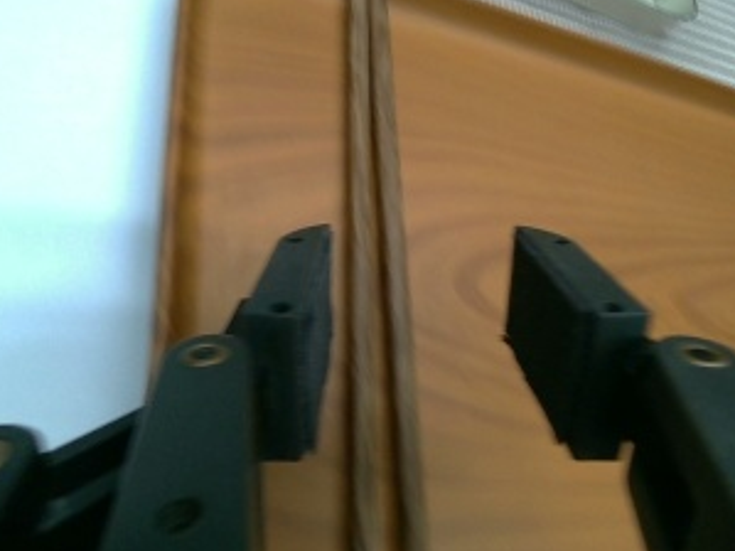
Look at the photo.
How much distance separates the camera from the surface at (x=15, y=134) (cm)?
Roughly 12.3 centimeters.
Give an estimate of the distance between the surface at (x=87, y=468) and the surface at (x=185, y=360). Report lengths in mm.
roughly 17 millimeters
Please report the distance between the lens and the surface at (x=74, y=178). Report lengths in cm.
Close to 12.5 centimeters.
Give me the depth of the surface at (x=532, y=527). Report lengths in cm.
Roughly 12.8 centimeters from the viewpoint.
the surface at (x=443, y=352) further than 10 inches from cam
no
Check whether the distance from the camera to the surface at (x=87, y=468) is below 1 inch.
no
